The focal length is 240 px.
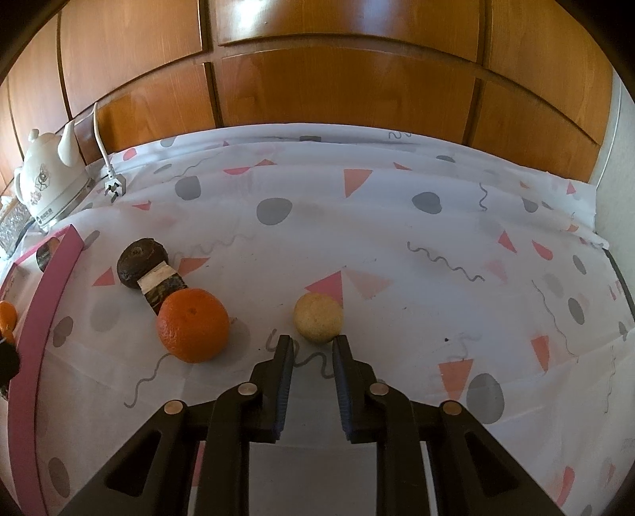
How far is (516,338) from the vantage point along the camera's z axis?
11.8cm

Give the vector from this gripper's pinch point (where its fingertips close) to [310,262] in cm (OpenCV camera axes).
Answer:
(-0.2, -4.6, 3.4)

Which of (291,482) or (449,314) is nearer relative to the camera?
(291,482)

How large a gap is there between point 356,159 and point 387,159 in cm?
4.0

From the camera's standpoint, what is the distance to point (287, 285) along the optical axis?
153 millimetres

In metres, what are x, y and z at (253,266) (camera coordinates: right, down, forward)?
(-0.039, -0.007, 0.162)

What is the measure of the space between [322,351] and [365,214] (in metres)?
0.119

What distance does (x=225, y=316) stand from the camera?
0.378ft

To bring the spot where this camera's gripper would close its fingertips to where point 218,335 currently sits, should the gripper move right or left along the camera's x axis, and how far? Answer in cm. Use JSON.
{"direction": "left", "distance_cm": 4.6}

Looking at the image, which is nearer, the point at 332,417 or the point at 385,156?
the point at 332,417

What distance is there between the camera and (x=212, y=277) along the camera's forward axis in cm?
15.6

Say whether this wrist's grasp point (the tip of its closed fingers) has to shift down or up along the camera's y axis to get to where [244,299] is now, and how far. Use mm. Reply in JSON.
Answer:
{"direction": "up", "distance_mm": 23}

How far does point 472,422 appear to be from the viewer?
54mm

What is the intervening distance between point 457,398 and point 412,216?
14.8 cm

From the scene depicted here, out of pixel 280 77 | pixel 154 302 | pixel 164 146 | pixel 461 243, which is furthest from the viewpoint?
pixel 164 146

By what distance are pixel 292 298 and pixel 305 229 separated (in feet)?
0.199

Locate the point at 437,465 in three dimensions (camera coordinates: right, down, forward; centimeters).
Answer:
(3.8, 5.7, 5.0)

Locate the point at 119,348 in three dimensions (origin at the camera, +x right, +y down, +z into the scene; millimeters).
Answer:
(-124, 46, 116)

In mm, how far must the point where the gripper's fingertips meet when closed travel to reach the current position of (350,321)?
25

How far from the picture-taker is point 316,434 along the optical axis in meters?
0.096

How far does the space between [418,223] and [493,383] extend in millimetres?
137

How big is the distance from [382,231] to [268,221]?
0.292 ft

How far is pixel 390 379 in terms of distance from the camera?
0.112 meters

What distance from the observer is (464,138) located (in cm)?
27.5

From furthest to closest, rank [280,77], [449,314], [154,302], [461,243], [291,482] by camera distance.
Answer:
[280,77], [461,243], [449,314], [154,302], [291,482]

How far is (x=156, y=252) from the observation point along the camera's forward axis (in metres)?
0.147

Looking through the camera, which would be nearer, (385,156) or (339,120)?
(385,156)
